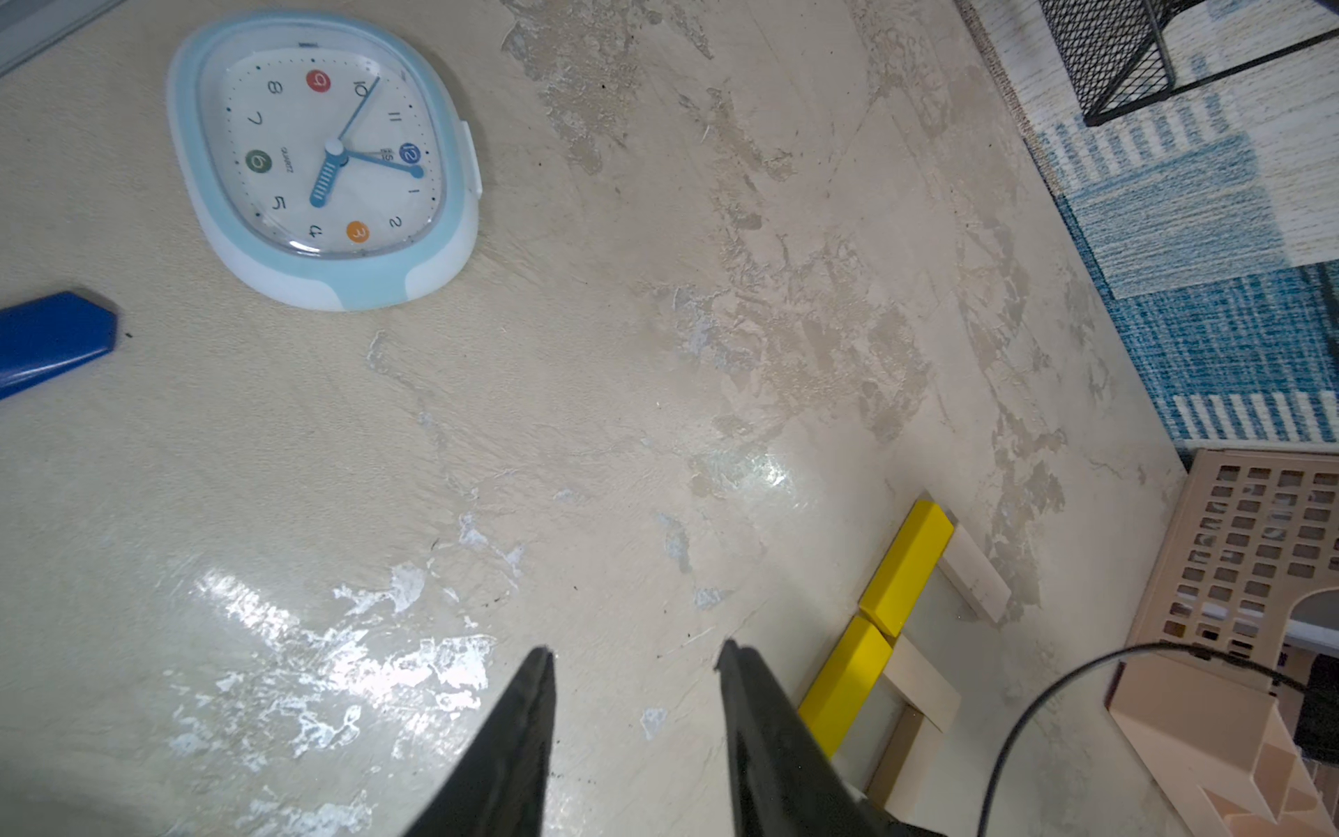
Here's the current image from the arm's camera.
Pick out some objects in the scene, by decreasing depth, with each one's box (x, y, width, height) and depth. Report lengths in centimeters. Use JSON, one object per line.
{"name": "beige wooden block", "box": [937, 525, 74, 99], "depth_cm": 36.0}
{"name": "beige wooden block", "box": [883, 635, 78, 97], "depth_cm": 33.9}
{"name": "beige wooden block", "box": [866, 706, 78, 114], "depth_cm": 33.1}
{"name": "yellow block", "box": [859, 500, 94, 138], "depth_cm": 32.7}
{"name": "yellow block", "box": [799, 615, 93, 143], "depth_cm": 30.7}
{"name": "light blue alarm clock", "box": [167, 12, 315, 298], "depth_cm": 18.0}

